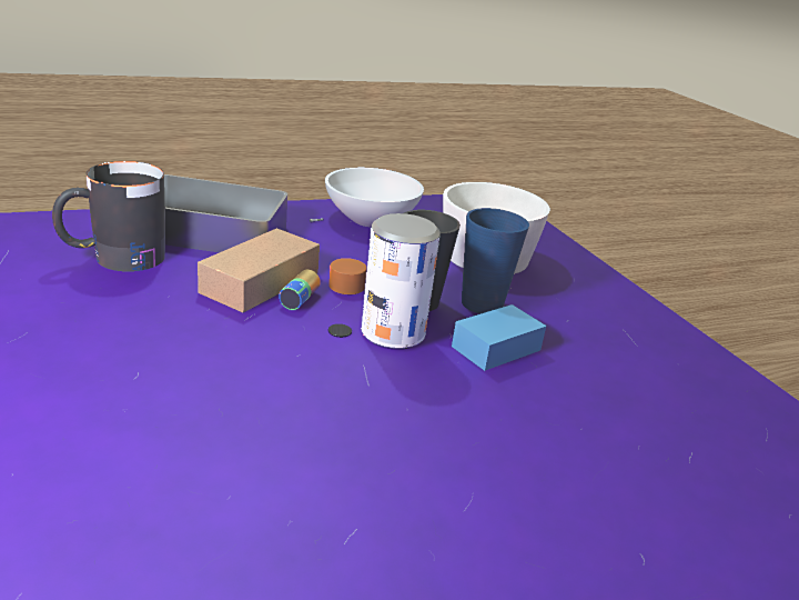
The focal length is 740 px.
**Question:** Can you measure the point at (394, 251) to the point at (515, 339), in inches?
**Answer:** 6.0

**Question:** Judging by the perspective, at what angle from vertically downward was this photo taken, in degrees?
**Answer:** 62

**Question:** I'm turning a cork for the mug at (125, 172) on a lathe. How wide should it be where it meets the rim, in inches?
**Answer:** 3.0

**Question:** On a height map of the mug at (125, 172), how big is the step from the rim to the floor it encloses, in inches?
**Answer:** 3.9

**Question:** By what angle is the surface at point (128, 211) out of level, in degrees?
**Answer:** 89

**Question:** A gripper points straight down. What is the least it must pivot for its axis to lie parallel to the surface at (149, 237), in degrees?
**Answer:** 2

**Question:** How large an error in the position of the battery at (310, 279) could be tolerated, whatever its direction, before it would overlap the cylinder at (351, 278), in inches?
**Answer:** 0.7

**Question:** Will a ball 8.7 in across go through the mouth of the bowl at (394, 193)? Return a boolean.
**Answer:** false

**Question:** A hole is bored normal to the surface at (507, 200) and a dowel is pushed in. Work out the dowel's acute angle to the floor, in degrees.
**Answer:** 8

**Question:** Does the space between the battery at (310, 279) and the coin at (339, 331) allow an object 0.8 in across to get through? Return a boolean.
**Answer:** true

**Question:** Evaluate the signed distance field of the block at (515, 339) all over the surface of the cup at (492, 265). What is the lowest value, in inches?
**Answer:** 1.1

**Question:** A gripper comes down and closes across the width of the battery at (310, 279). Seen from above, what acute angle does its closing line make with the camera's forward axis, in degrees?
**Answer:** 72

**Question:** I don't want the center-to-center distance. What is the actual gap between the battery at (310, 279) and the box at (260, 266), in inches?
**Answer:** 0.2

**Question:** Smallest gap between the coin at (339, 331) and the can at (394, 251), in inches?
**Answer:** 0.4

